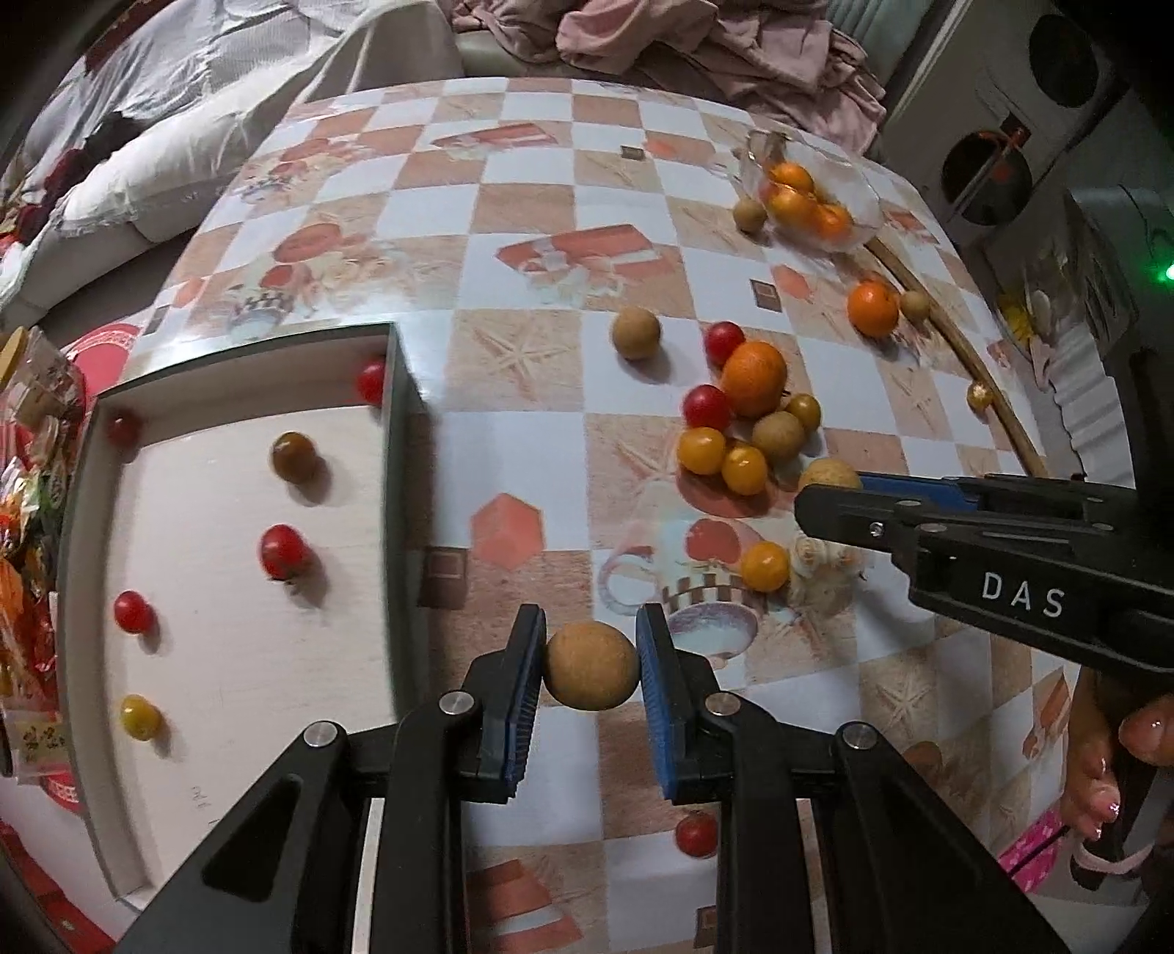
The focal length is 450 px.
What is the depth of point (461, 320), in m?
0.215
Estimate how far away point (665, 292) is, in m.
0.239
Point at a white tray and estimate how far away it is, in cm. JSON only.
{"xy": [246, 660], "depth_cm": 14.3}
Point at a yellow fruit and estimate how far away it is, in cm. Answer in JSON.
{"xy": [764, 568], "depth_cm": 17.9}
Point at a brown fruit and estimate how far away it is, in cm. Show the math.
Location: (633, 329)
Opposite edges: (610, 333), (660, 333)
Size in pixels = 660 − 610 = 50 px
Actual size ≈ 2.4 cm
Distance = focal length × actual size ÷ size in pixels = 450 × 2.4 ÷ 50 = 21.6 cm
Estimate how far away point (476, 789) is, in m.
0.064
